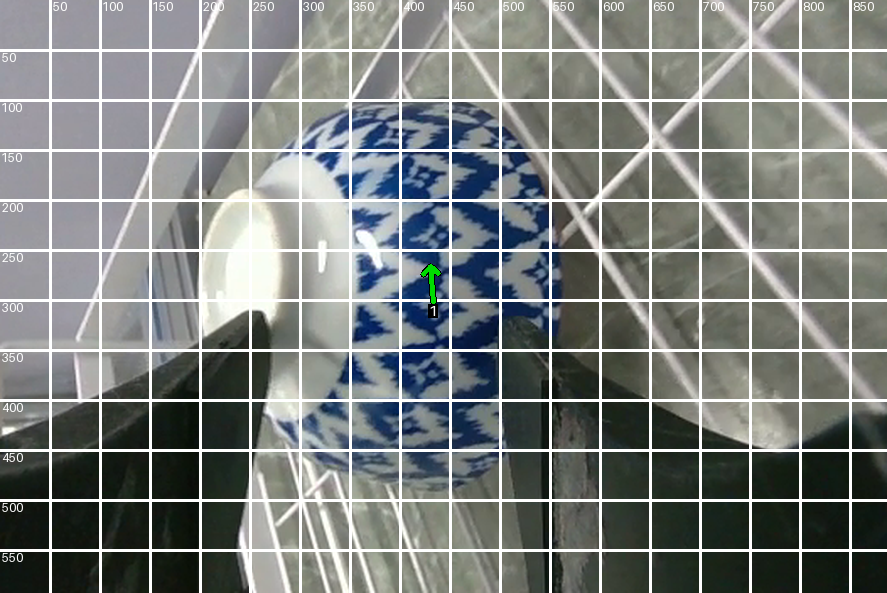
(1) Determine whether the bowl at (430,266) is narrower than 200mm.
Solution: yes
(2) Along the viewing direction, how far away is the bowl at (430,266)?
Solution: roughly 150mm
